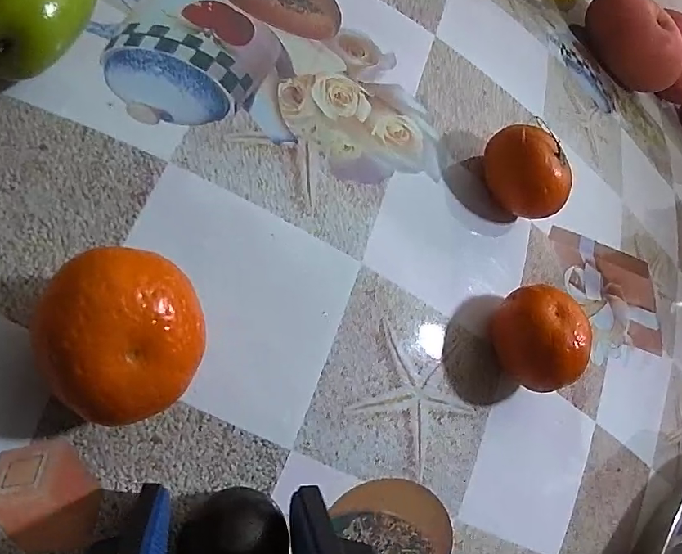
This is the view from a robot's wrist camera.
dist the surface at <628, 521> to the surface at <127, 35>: 30 centimetres
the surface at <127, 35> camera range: 15 centimetres
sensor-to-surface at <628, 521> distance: 20 centimetres
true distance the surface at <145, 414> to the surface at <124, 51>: 12 centimetres
